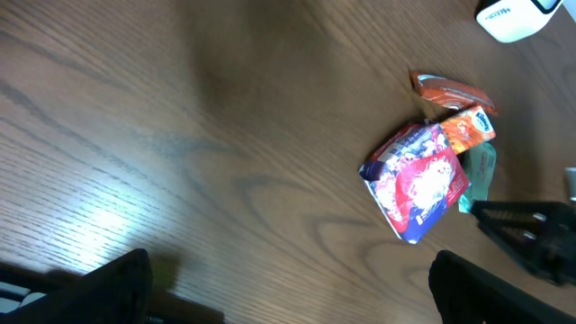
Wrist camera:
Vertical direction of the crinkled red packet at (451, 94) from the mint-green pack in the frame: up
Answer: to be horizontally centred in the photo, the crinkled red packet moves left.
